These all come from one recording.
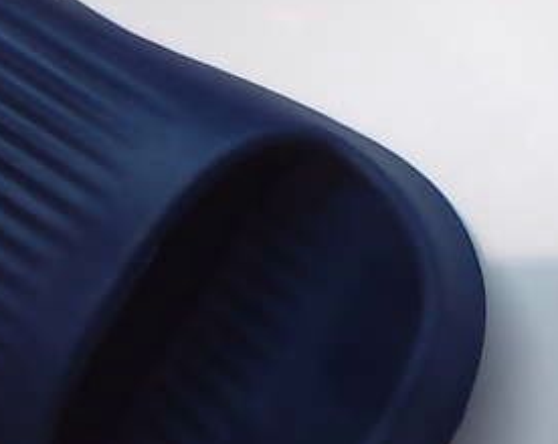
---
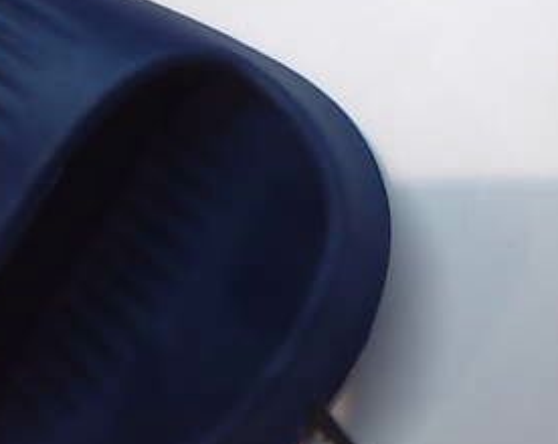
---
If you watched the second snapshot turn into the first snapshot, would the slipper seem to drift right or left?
Right

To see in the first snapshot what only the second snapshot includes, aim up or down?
Down

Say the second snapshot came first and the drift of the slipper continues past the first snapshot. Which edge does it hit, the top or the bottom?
The bottom

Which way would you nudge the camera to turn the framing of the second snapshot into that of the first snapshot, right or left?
Left

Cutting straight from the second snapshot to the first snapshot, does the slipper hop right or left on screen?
Right

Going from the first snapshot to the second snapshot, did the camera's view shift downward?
Yes

